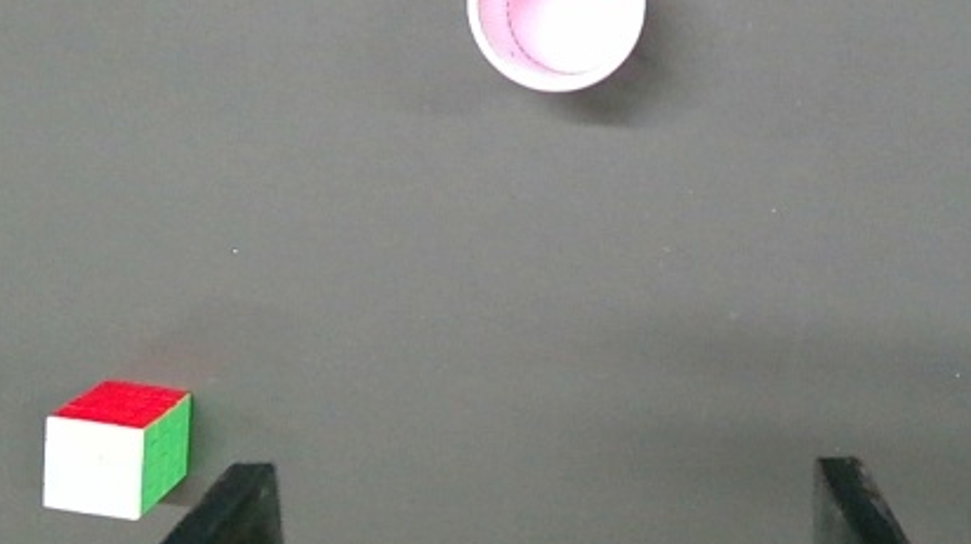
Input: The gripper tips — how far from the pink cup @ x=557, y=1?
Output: 424 millimeters
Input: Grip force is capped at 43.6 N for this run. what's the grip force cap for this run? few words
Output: 43.6 N
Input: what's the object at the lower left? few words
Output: a Rubik's-style puzzle cube
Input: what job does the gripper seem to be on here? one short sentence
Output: Looks like a pick-and-place setup, with nothing gripped yet.
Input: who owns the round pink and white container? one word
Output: Unknown
